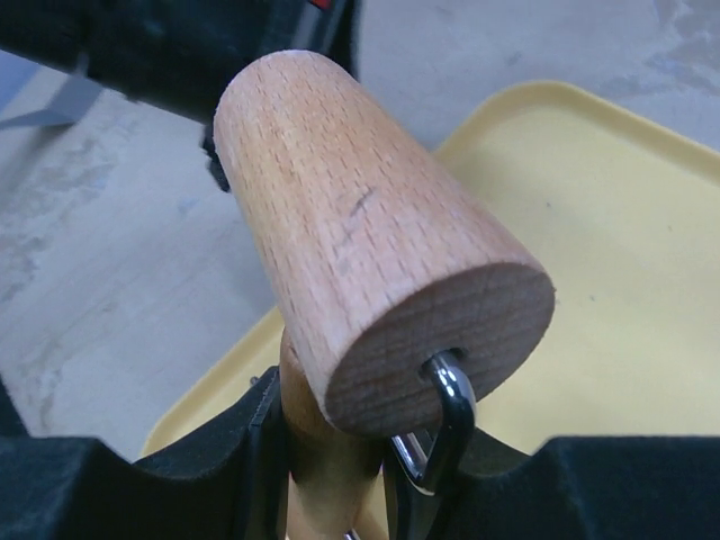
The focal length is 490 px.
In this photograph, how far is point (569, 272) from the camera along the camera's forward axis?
0.737 ft

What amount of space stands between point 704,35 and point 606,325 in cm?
16.5

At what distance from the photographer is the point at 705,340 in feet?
0.64

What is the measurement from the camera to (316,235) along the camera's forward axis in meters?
0.07

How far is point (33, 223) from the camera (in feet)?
1.32

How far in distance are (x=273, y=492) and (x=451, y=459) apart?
4.2 cm

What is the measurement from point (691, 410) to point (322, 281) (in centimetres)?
18.7

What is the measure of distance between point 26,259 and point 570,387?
0.41 metres

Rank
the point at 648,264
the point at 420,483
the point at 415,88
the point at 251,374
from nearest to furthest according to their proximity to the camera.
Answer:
1. the point at 420,483
2. the point at 648,264
3. the point at 251,374
4. the point at 415,88

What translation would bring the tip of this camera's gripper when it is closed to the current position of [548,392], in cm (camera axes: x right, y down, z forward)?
(8.7, 2.4, 6.1)

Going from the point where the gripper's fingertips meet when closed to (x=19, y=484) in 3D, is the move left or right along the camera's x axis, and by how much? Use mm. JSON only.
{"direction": "left", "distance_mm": 16}

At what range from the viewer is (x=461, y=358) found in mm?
72

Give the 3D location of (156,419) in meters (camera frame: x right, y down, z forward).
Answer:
(-0.118, 0.086, 0.276)

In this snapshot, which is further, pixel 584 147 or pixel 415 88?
pixel 415 88

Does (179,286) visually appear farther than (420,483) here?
Yes

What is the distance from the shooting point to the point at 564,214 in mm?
238

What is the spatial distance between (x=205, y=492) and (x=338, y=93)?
7.0cm

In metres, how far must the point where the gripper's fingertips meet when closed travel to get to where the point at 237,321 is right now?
0.15

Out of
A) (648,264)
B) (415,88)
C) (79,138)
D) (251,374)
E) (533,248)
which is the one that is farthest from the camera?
(79,138)

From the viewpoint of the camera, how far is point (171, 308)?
307 mm

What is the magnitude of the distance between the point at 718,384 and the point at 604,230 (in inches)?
3.04

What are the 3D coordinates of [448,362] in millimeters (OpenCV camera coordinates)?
(12, 13, 69)

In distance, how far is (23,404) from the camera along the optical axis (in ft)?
1.05

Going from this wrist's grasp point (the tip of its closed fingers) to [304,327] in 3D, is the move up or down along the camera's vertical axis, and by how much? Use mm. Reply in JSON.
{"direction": "up", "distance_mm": 20}

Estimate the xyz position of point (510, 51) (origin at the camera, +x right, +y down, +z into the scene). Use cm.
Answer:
(8.9, -13.0, 29.3)

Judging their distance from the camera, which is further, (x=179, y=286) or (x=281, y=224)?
(x=179, y=286)

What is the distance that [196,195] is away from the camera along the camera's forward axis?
34.2 cm
